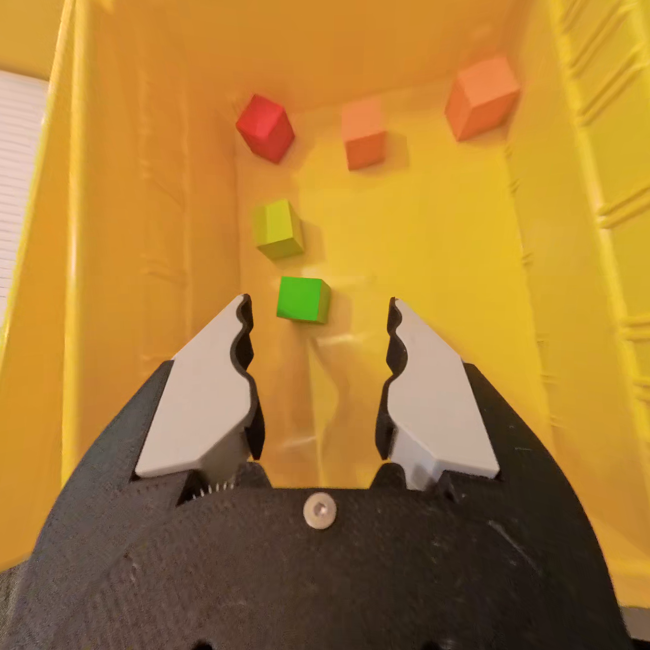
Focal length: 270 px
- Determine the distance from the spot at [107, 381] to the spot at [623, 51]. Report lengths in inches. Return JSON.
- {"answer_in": 9}
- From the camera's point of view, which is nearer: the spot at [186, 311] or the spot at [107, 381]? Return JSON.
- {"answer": "spot at [107, 381]"}
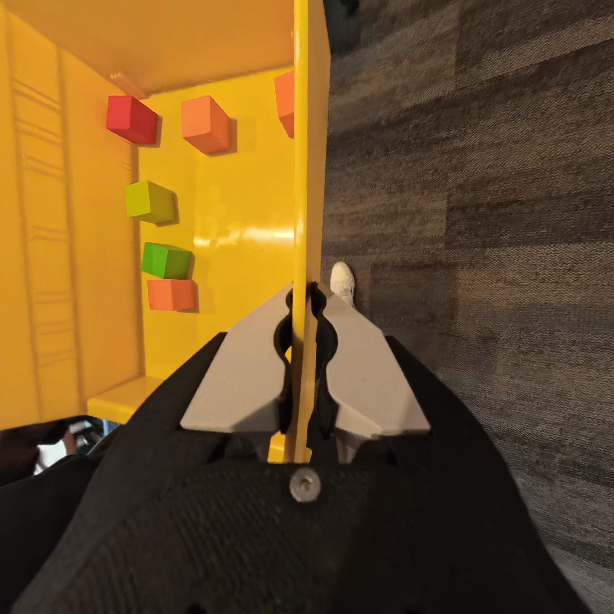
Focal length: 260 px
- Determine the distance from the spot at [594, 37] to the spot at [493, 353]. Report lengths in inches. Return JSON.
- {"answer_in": 35}
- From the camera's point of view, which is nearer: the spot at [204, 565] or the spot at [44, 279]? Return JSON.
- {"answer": "spot at [204, 565]"}
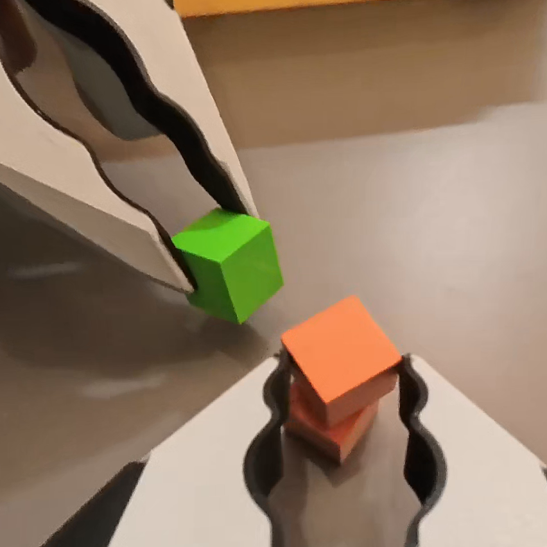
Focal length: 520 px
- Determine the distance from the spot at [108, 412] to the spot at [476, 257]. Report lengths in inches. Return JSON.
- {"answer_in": 6}
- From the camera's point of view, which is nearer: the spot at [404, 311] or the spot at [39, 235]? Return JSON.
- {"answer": "spot at [404, 311]"}
